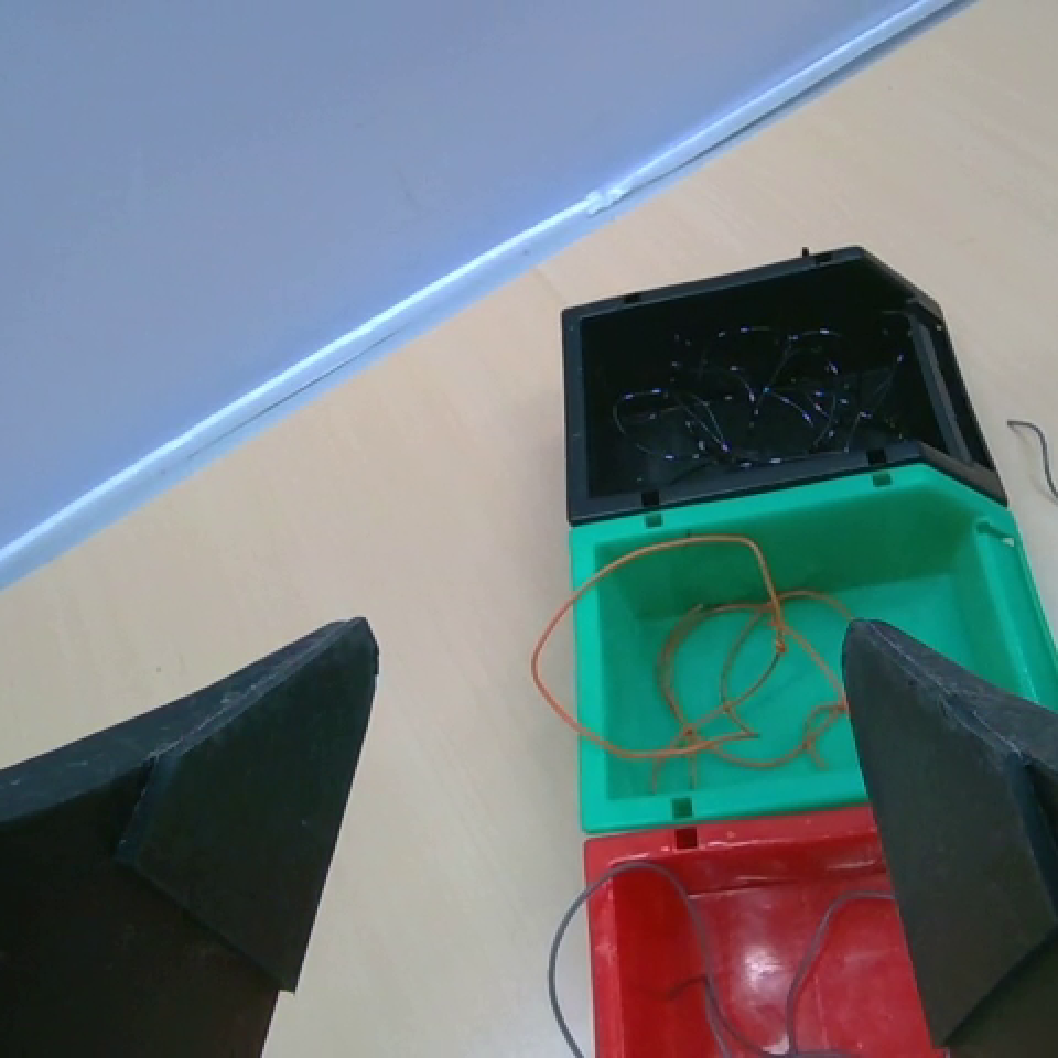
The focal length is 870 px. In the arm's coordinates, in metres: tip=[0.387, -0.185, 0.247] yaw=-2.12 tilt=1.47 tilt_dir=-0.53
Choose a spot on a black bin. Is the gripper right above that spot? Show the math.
Black bin: at (803, 369)
Where the gripper would land: (727, 845)
Offset right in the image ≈ 0.046 m
Offset up in the image ≈ 0.236 m
Image right, in the arm's axes = (cos(yaw), sin(yaw)) = (cos(-2.12), sin(-2.12)) = (-0.522, -0.853)
Image up, in the arm's axes = (-sin(yaw), cos(yaw)) = (0.853, -0.522)
Move = offset right * image right + offset up * image up = 0.046 * (-0.522, -0.853) + 0.236 * (0.853, -0.522) = (0.177, -0.162) m
Goal = tip + move = (0.387, -0.185) + (0.177, -0.162) = (0.564, -0.347) m
Distance to move = sqrt(0.177^2 + (-0.162)^2) = 0.240 m
Lined up (within 0.02 m)? 0.240 >= 0.02, so no
